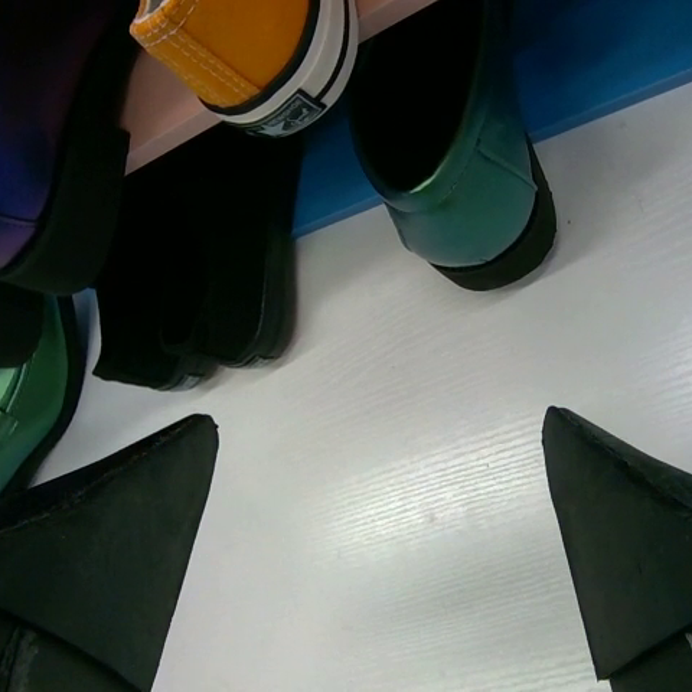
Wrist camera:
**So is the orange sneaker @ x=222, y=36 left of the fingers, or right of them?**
left

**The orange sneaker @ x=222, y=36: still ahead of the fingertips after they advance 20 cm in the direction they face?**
nope

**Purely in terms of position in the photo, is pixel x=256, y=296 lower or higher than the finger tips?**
higher

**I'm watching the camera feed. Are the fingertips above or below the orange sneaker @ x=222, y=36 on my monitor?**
below

